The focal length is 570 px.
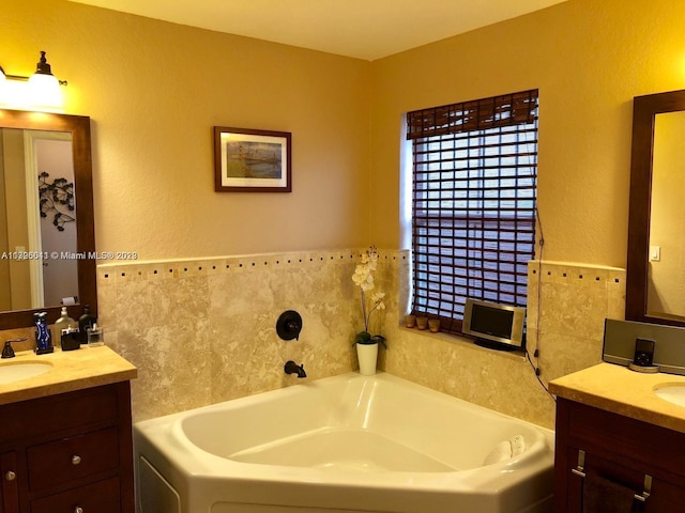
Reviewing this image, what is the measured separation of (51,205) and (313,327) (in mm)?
1507

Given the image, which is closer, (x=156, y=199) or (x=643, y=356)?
(x=643, y=356)

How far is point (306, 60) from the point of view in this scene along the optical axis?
10.4 feet

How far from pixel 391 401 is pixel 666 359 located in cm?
149

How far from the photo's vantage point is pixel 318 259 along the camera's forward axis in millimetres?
3281

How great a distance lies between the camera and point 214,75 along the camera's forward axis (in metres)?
2.85

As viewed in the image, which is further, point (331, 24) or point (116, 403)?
point (331, 24)

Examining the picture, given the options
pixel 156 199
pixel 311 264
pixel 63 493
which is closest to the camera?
pixel 63 493

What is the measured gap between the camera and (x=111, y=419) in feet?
6.95

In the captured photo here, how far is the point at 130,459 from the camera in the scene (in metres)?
2.17

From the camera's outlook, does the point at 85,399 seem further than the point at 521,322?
No

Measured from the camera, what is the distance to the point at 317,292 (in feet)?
10.8

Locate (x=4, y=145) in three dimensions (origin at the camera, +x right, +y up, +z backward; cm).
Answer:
(-137, 45, -231)

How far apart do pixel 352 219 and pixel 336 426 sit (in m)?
1.22

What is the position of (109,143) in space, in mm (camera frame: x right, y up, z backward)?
(-1053, 511, -2568)

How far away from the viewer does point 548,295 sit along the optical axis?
256 centimetres

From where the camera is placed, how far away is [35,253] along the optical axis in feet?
7.88

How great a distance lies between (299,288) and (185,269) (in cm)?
68

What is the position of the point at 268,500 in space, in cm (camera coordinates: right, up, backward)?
(-28, -92, -213)

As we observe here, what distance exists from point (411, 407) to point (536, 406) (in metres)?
0.71

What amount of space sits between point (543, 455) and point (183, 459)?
57.1 inches

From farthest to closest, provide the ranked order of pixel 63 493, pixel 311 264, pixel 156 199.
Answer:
1. pixel 311 264
2. pixel 156 199
3. pixel 63 493

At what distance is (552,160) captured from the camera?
2.55 metres
